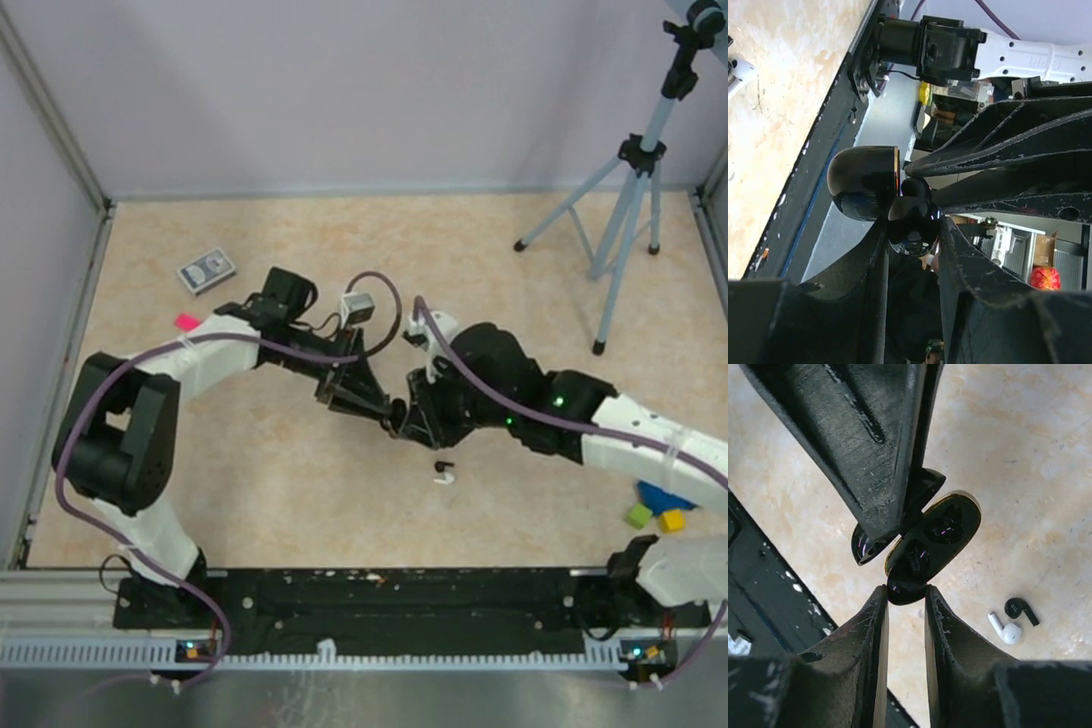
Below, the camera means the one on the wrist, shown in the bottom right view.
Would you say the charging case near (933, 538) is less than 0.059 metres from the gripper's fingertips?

Yes.

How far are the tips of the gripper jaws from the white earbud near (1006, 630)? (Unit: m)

Approximately 0.152 metres.

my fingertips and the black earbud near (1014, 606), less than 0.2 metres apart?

Yes.

